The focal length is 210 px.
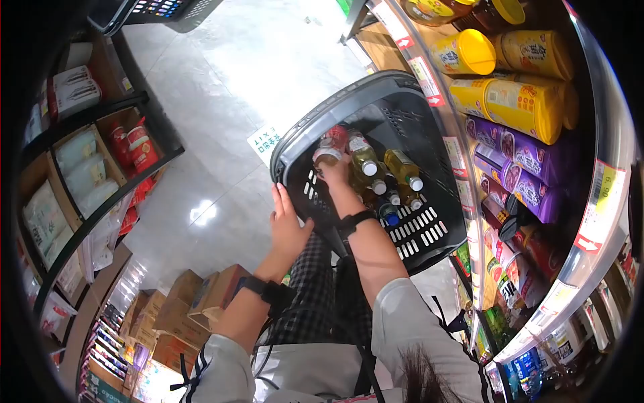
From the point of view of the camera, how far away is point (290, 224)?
0.374 metres

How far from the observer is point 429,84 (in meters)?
0.276

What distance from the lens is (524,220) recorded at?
0.289m

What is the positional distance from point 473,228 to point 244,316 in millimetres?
544

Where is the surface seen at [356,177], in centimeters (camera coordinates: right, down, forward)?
(8.6, -11.3, 68.0)

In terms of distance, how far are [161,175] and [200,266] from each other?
2.414 ft

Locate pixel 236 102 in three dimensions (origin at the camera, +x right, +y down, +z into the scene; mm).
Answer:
(-378, -434, 681)

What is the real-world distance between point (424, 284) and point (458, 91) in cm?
146.6

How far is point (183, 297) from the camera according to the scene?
1.033 meters

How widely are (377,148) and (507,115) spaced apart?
25.54 inches

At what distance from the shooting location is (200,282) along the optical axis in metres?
1.211

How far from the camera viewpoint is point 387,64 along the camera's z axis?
0.525 metres

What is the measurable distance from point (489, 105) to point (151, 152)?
3.427 ft

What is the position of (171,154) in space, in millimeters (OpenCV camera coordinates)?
(-719, -256, 702)

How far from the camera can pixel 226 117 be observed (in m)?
0.705

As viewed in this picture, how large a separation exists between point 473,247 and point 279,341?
1.861 feet

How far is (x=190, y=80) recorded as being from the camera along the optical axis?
0.587 m

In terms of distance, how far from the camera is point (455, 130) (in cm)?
31.2
